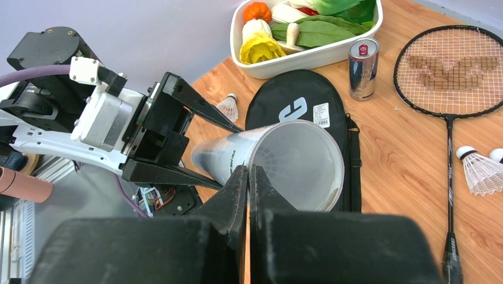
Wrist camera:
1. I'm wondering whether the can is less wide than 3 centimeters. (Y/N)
N
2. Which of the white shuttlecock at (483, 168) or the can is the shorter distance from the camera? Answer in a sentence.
Checking the white shuttlecock at (483, 168) against the can, the one with less depth is the white shuttlecock.
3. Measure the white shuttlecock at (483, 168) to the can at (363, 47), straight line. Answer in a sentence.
The Euclidean distance from the white shuttlecock at (483, 168) to the can at (363, 47) measures 26.7 centimeters.
